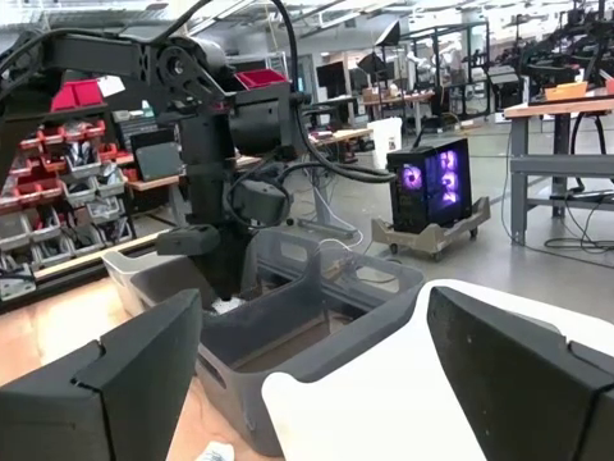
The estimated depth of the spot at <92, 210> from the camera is 1.76m.
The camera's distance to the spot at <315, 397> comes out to 0.25m.
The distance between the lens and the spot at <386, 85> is 4.46m.
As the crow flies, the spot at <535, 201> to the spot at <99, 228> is 2.32m.
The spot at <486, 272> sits 2.20m from the camera.
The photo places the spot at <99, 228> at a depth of 1.81m.
